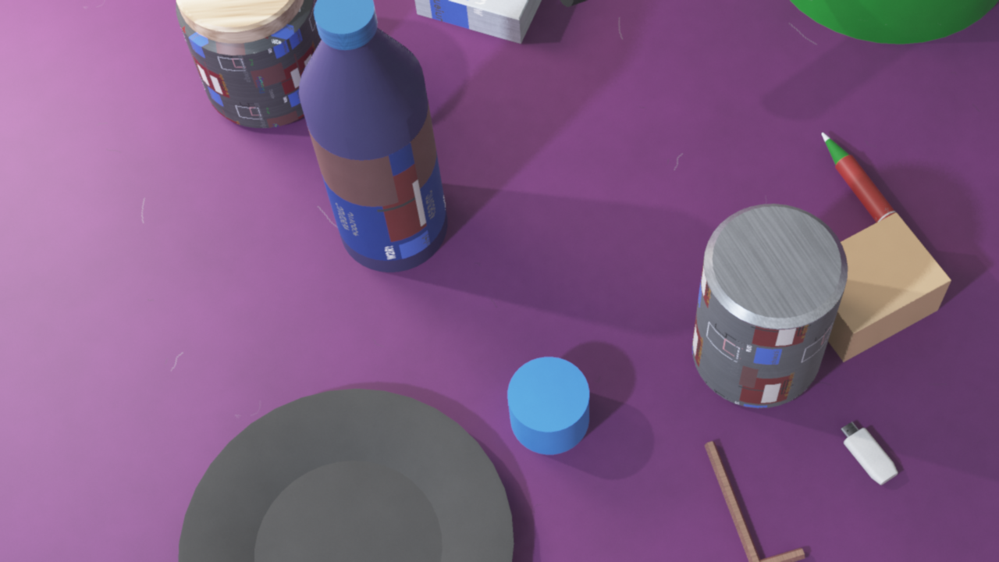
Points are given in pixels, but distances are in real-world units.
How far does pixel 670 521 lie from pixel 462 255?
0.680ft

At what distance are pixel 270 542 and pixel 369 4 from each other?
30.1cm

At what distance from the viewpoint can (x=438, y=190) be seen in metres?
0.870

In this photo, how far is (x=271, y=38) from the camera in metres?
0.885

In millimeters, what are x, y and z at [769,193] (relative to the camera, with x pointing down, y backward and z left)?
(-54, -918, -166)

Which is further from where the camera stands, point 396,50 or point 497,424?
point 497,424

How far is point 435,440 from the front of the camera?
33.04 inches

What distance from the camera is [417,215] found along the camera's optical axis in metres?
0.860

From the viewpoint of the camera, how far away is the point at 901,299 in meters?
0.837

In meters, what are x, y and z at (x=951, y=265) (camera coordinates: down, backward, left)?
(-0.009, -0.887, -0.269)

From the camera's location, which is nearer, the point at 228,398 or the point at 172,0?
the point at 228,398

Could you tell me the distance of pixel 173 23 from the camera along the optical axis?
3.297 feet

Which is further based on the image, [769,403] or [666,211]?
[666,211]

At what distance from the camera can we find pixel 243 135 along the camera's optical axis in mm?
959

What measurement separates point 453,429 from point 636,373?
0.113m

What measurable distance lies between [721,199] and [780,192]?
3.7 cm

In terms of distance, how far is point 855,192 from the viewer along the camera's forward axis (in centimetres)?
90.7

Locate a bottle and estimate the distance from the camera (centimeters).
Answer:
(373, 139), 77.9 centimeters

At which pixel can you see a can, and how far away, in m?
(767, 304), 0.759 m
